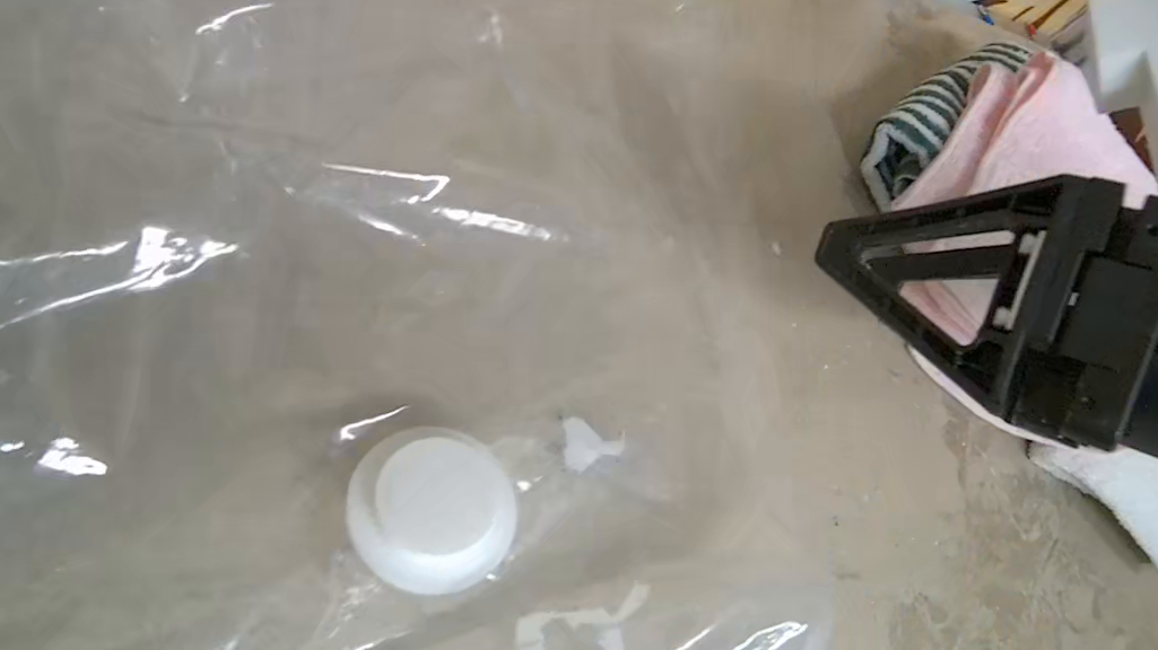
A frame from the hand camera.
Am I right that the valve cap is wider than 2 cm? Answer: Yes.
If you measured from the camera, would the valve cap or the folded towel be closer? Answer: valve cap
